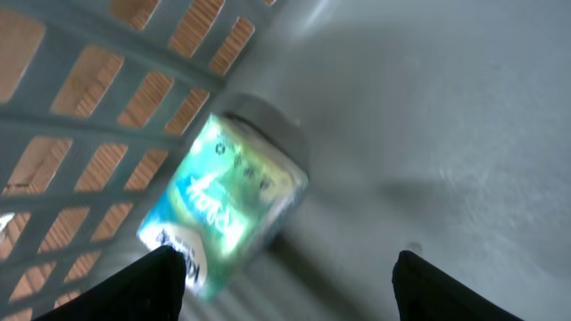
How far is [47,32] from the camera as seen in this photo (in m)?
0.075

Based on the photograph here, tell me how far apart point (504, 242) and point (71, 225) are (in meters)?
0.188

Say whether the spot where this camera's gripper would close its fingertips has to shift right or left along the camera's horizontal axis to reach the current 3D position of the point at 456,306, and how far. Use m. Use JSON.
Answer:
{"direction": "right", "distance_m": 0.039}

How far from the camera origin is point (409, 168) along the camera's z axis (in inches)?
5.09

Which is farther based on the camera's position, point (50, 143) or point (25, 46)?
point (50, 143)

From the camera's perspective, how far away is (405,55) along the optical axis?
5.03 inches

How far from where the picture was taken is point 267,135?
149 millimetres

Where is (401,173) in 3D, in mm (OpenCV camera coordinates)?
(52, 5, 130)

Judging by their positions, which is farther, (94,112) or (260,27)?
(260,27)

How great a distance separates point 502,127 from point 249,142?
10.7 centimetres

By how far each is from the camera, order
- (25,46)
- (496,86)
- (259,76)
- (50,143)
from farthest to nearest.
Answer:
1. (259,76)
2. (496,86)
3. (50,143)
4. (25,46)

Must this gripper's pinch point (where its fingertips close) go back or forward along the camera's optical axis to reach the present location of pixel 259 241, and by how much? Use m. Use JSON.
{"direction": "forward", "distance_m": 0.042}

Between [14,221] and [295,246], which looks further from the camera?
[295,246]

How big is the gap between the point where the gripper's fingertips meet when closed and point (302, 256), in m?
0.054

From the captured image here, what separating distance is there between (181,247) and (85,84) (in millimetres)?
82

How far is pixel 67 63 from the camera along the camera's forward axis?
0.083 meters

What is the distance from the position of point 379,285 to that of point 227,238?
0.244ft

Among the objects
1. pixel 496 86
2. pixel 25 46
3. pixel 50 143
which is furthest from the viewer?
pixel 496 86

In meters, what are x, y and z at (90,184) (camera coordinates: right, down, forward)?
(-0.083, 0.009, 0.121)

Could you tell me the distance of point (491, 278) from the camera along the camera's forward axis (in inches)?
4.75

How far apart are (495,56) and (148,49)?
0.134m

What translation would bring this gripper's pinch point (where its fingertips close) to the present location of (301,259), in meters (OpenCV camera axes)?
(0.008, 0.016, 0.051)

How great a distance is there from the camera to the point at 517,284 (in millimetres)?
118

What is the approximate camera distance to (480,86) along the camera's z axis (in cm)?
12.0

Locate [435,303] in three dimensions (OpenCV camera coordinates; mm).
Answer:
(38, 36, 73)

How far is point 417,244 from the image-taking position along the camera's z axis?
0.129 metres

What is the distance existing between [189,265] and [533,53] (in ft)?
0.566
